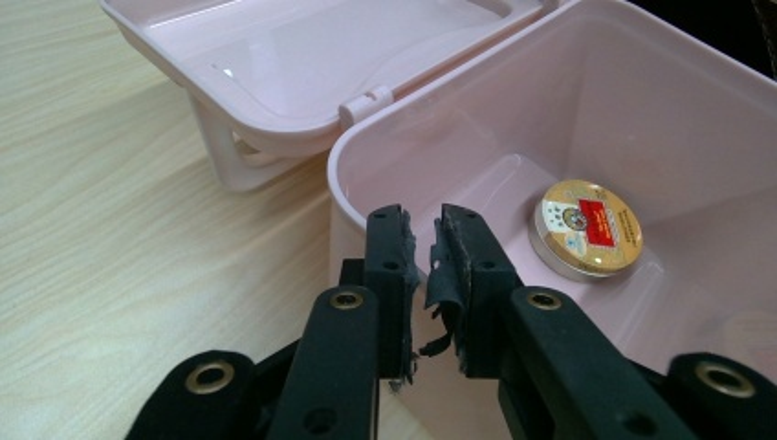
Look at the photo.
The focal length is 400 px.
How wide should I open the fingers to get around the round tin near (x=587, y=233)? A rough figure will do.
Roughly 7 cm.

How far apart are the lid near (x=281, y=59) and the round tin near (x=587, y=233) in real space, point to point? A rough figure will do.
Approximately 21 cm.

